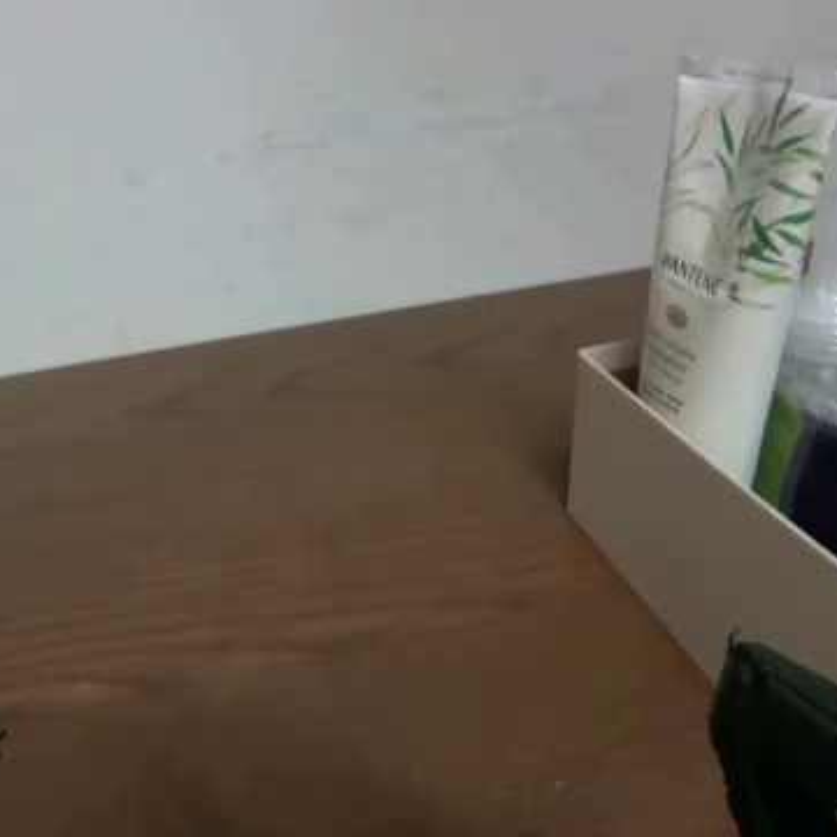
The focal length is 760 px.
How far must I translate sideways so my jaws align with the white tube at 754,115?
It's 13.3 cm to the right.
what's the forward distance to the white tube at 754,115 from the fingertips along the tool axis
18.8 cm in the pointing direction.
